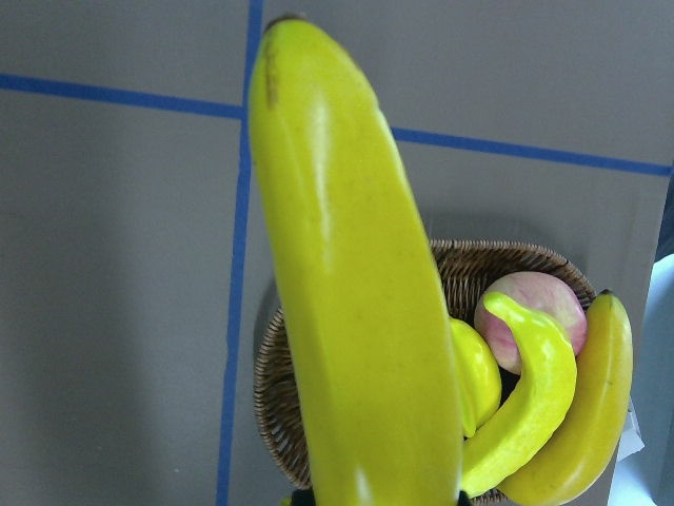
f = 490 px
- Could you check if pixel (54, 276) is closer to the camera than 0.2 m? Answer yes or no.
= No
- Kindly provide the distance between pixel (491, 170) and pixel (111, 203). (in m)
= 0.313
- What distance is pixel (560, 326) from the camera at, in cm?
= 34.7
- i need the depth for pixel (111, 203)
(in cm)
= 36.3
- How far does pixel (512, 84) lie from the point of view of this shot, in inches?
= 16.4
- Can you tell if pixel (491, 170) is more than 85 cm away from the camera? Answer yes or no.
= No
